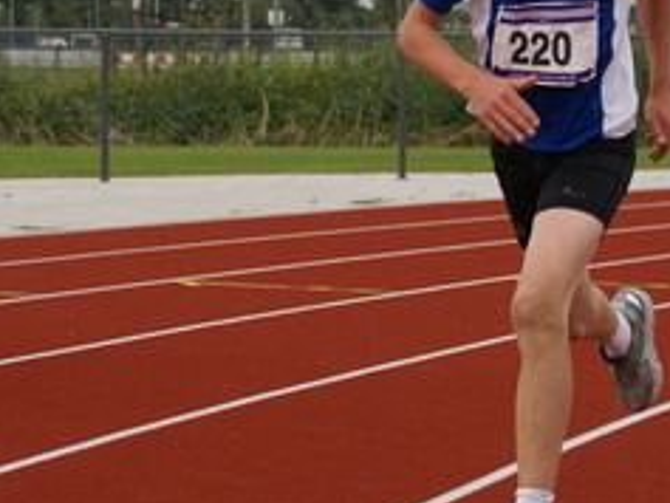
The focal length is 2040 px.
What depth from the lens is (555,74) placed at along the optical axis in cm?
506

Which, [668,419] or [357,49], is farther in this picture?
[357,49]

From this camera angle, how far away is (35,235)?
1385 cm

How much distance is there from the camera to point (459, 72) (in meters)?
4.94

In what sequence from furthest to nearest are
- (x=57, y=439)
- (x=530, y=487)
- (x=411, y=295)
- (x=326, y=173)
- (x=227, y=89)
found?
(x=227, y=89) > (x=326, y=173) > (x=411, y=295) > (x=57, y=439) > (x=530, y=487)

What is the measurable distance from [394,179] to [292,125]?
7.16 meters

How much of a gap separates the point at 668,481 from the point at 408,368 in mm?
2238

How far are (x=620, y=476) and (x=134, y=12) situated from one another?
1682 inches

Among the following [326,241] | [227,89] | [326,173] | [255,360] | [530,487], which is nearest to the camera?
[530,487]

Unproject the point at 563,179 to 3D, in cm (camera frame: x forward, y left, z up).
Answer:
(511, -57, 18)

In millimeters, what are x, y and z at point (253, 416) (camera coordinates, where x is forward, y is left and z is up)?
(7048, 284, -572)

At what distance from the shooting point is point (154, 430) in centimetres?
677

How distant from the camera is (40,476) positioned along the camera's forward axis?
239 inches

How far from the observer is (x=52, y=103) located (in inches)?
1017

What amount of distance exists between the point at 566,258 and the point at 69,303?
5.64 m

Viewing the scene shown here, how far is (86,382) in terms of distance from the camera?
776 cm

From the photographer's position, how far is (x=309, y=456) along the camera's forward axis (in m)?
6.37

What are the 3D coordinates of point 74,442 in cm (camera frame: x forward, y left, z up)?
(657, 84, -61)

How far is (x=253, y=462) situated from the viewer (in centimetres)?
627

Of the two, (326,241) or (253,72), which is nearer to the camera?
(326,241)

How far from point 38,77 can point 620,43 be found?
21163mm

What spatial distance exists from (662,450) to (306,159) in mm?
17359
